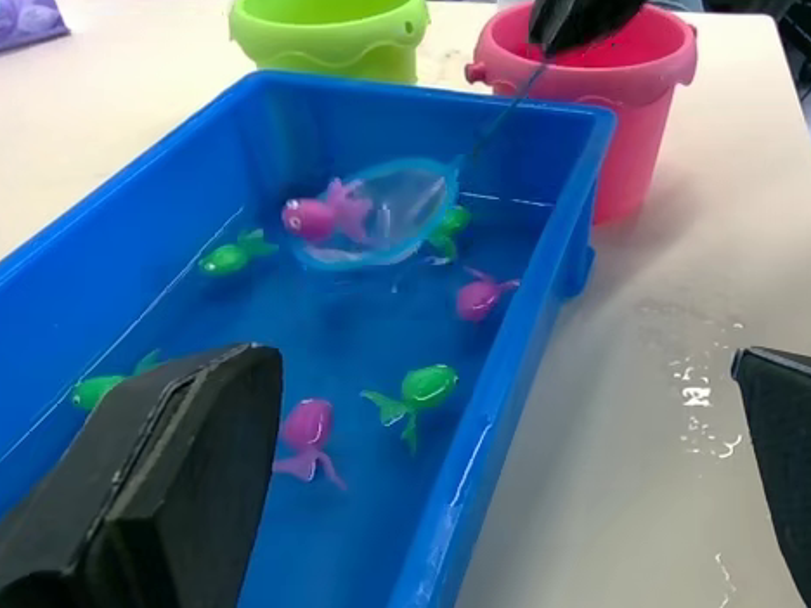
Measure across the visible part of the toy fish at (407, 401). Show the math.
Actual span ≈ 3.2 cm
Edges: (386, 424), (442, 364)
Span in the image = √((442 - 386)² + (424 - 364)²) = 82 px
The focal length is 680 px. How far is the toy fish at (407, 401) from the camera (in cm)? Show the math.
Distance from the camera = focal length · actual span / span in the image = 680 · 3.2 / 82 = 26.5 cm
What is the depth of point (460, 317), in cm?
31.1
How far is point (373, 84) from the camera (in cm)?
33.2
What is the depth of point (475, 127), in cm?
31.9
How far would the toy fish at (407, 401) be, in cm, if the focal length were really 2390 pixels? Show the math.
Distance from the camera = focal length · actual span / span in the image = 2390 · 3.2 / 82 = 93.3 cm
